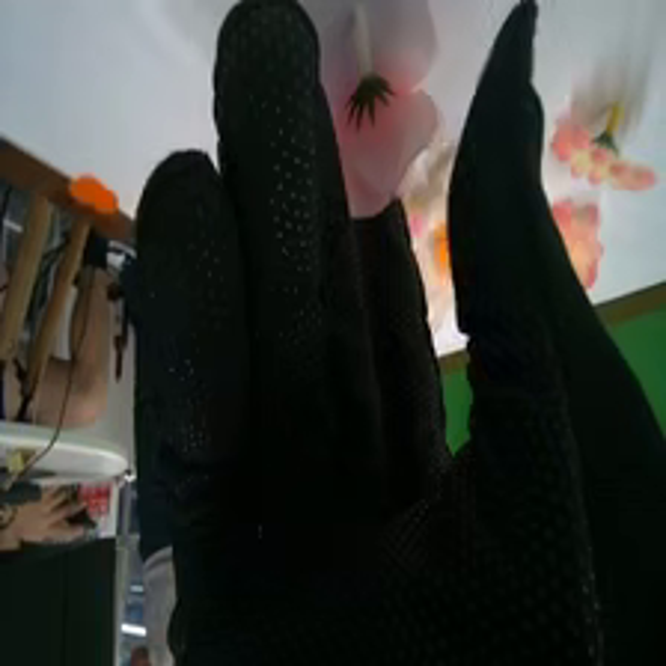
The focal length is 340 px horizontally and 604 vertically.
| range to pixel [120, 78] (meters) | 0.123 |
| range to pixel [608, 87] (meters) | 0.139 |
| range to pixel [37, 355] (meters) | 0.770 |
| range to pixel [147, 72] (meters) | 0.121 |
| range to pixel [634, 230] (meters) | 0.215 |
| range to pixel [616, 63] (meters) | 0.132 |
